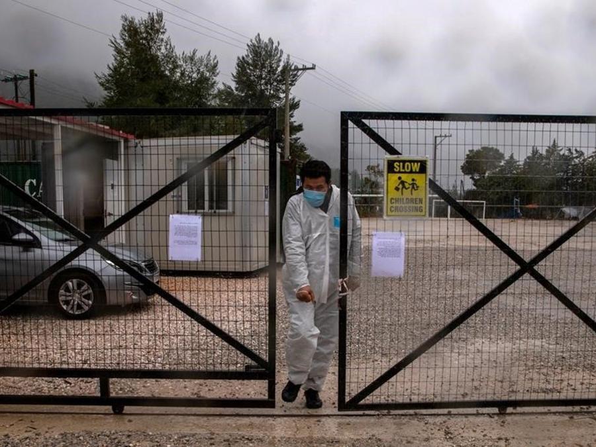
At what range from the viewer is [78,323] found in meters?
6.69

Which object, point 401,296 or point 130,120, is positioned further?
point 401,296

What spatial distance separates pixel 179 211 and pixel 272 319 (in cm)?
137

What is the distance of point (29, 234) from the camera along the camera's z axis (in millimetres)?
6724

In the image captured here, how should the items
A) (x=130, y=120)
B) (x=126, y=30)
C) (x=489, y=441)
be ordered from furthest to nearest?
(x=126, y=30) → (x=130, y=120) → (x=489, y=441)

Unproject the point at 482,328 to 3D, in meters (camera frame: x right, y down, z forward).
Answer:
(2.48, 1.41, 6.66)

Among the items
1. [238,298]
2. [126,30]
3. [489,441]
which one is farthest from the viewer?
[126,30]

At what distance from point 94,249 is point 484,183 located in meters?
3.09

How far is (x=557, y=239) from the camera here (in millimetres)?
3783

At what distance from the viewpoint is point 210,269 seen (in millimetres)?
5231

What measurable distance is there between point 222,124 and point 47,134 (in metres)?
2.16

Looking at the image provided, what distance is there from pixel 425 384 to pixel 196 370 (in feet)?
7.01

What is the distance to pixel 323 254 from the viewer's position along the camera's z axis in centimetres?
391

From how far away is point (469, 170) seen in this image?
3.79 m

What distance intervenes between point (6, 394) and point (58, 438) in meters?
0.94

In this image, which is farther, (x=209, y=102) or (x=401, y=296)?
(x=209, y=102)

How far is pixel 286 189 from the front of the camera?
11.1 meters

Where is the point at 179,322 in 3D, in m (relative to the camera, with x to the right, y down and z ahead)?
(-1.61, 1.35, 6.87)

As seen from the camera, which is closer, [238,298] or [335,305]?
[335,305]

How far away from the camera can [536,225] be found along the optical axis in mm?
3948

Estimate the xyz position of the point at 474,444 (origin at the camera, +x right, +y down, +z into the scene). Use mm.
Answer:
(1258, 1575, 3528)

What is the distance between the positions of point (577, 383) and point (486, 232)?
6.69 ft

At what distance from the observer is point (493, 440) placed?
3.59m
